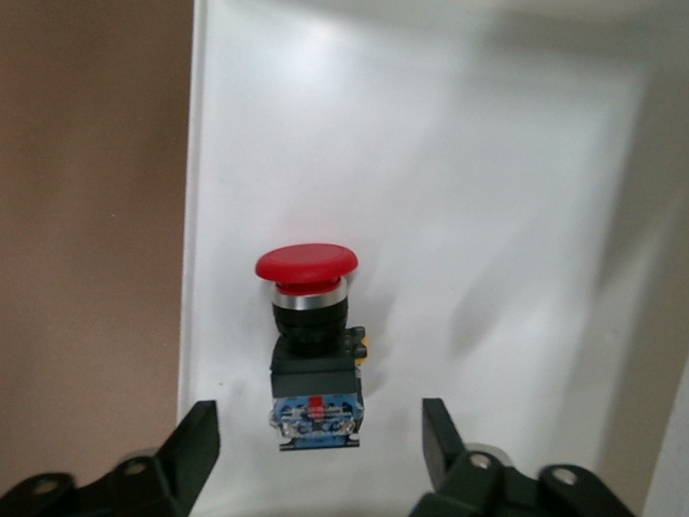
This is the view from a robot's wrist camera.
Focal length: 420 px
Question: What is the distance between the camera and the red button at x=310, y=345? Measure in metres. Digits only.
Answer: 0.192

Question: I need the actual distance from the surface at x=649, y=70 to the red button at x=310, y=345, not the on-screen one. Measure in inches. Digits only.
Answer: 8.1

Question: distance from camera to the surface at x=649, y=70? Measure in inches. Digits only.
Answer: 7.7

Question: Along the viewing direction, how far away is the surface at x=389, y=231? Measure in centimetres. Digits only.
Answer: 21.6

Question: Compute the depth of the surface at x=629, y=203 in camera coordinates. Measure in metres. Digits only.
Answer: 0.212

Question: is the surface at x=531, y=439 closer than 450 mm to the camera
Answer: yes

